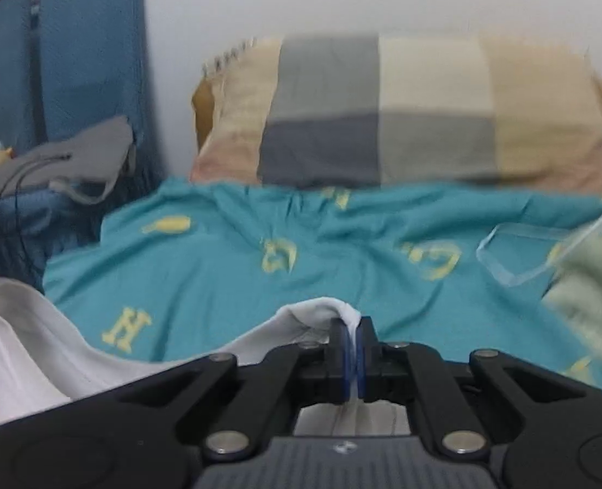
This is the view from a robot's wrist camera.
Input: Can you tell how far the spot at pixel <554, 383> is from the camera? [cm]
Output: It's about 7.0 centimetres away.
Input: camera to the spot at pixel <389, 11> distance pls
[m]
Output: Looks like 0.729 metres.
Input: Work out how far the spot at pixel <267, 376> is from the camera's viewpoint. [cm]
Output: The camera is 8.1 centimetres from the spot at pixel <267, 376>.
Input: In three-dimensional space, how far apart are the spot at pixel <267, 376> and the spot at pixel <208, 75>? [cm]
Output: Roughly 76.1 centimetres in a straight line.
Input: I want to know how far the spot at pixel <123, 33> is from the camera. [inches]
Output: It's about 33.8 inches away.
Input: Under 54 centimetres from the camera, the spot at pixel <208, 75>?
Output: Nope
